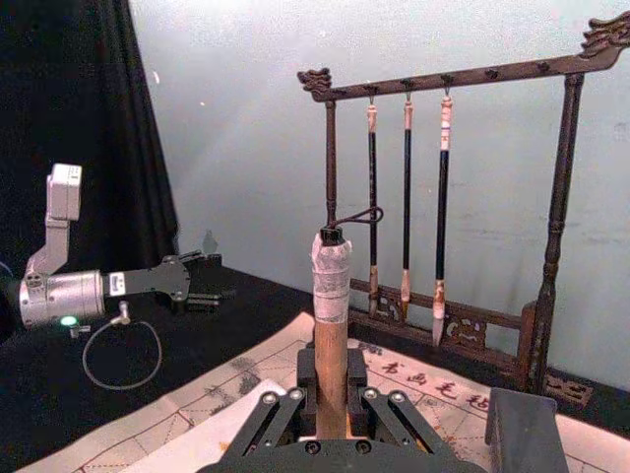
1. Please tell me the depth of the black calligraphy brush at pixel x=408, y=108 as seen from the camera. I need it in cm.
About 39.4cm
